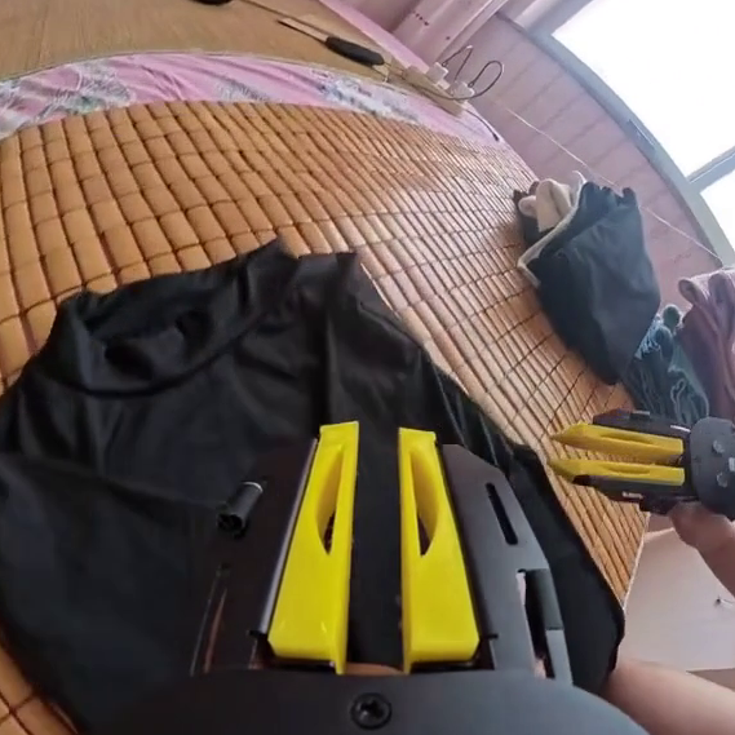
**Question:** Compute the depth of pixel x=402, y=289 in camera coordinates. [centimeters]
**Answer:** Approx. 43.6 cm.

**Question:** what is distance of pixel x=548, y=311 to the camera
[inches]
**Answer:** Approx. 24.8 in.

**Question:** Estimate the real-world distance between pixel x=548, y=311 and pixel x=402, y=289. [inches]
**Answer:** Approx. 13.8 in.

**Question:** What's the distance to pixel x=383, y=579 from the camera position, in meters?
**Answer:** Approx. 0.248 m.

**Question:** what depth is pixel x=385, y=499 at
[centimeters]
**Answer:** Approx. 28.4 cm.

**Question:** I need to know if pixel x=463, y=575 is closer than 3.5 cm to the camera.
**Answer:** No.

